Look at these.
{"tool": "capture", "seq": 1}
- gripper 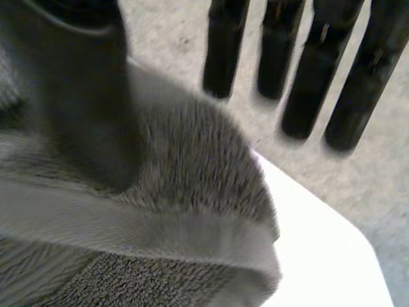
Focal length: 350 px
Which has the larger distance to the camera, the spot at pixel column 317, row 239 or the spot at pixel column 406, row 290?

the spot at pixel column 406, row 290

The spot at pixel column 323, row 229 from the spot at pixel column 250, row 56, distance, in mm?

283 millimeters

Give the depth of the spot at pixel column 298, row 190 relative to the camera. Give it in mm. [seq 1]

556 millimeters

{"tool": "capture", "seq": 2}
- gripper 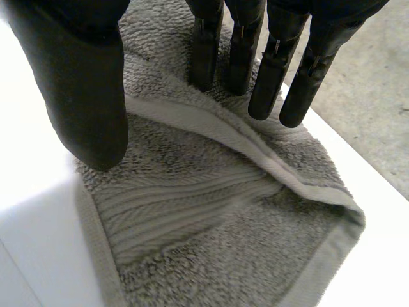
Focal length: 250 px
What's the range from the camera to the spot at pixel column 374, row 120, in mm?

475 millimeters

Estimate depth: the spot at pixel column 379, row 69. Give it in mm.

450 millimeters

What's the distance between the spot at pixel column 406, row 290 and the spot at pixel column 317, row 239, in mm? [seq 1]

281 millimeters

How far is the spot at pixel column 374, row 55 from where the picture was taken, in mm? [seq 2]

448 millimeters

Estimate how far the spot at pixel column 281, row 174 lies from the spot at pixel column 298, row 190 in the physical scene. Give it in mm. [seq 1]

38 millimeters

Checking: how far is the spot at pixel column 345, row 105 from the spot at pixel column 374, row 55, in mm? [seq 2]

98 millimeters

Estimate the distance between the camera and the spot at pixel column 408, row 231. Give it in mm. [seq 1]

554 millimeters

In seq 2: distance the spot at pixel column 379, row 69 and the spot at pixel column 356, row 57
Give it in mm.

44 millimeters

